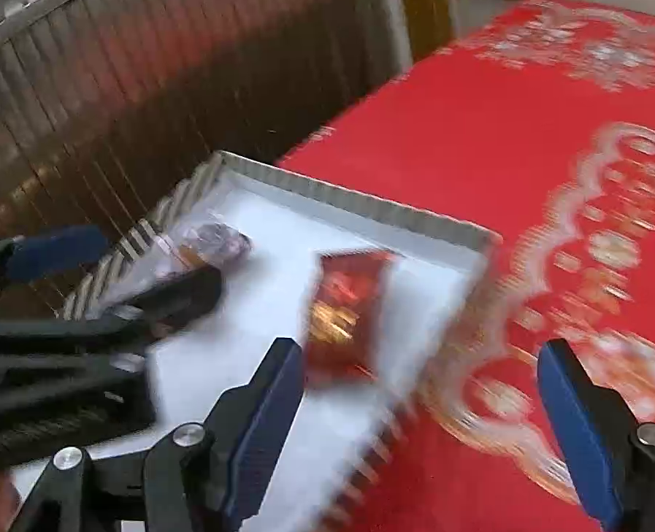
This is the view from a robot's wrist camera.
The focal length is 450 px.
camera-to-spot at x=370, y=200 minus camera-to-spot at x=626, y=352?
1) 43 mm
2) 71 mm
2
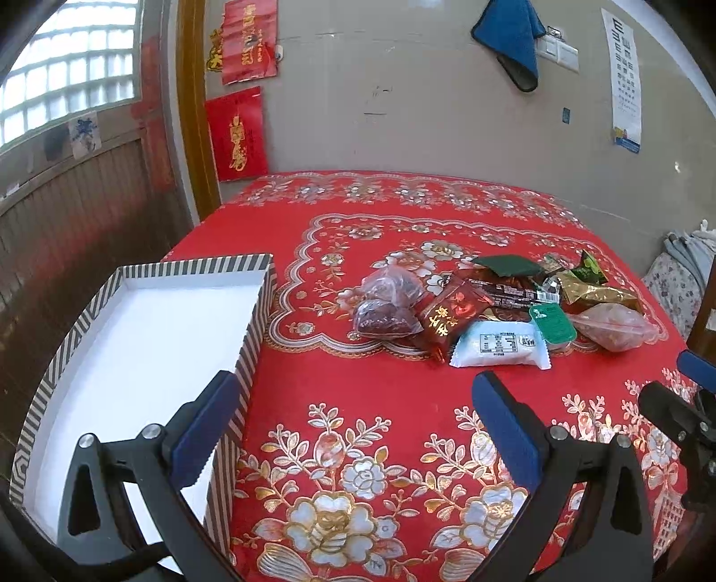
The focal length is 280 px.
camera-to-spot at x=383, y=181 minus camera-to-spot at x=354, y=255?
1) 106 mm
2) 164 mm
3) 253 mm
3
